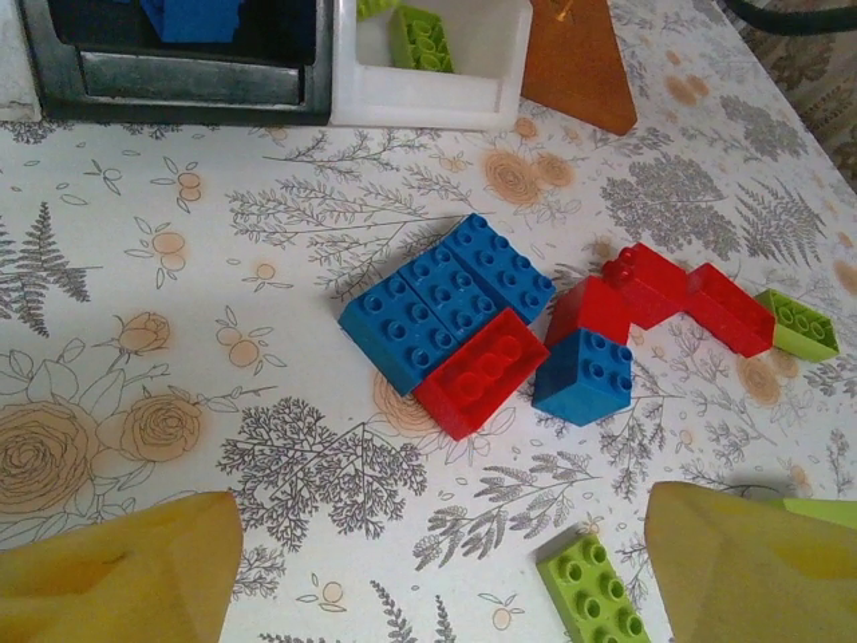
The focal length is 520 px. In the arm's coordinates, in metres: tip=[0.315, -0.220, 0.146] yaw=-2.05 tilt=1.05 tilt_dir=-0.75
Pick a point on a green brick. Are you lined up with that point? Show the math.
Green brick: at (596, 590)
Where the gripper would land if it went straight down: (302, 576)
Gap right in the picture ~ 0.129 m
Gap up in the picture ~ -0.004 m
Picture right, in the arm's axes = (cos(yaw), sin(yaw)) = (cos(-2.05), sin(-2.05)) = (-0.461, -0.887)
Picture up, in the arm's axes = (-sin(yaw), cos(yaw)) = (0.887, -0.461)
Move = gap right * picture right + gap up * picture up = 0.129 * (-0.461, -0.887) + (-0.004) * (0.887, -0.461) = (-0.063, -0.113) m
Target = tip + move = (0.315, -0.220) + (-0.063, -0.113) = (0.252, -0.333) m
Length of the move = sqrt((-0.063)**2 + (-0.113)**2) = 0.129 m
Lined up (within 0.02 m)? 0.129 >= 0.02, so no
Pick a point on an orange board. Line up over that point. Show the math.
Orange board: at (576, 68)
Where the gripper would land if it went straight down: (302, 576)
Gap right in the picture ~ 0.167 m
Gap up in the picture ~ 0.363 m
Picture right, in the arm's axes = (cos(yaw), sin(yaw)) = (cos(-2.05), sin(-2.05)) = (-0.461, -0.887)
Picture up, in the arm's axes = (-sin(yaw), cos(yaw)) = (0.887, -0.461)
Move = gap right * picture right + gap up * picture up = 0.167 * (-0.461, -0.887) + 0.363 * (0.887, -0.461) = (0.245, -0.315) m
Target = tip + move = (0.315, -0.220) + (0.245, -0.315) = (0.560, -0.535) m
Length of the move = sqrt(0.245**2 + (-0.315)**2) = 0.399 m
Already lined up (within 0.02 m)? 0.399 >= 0.02, so no
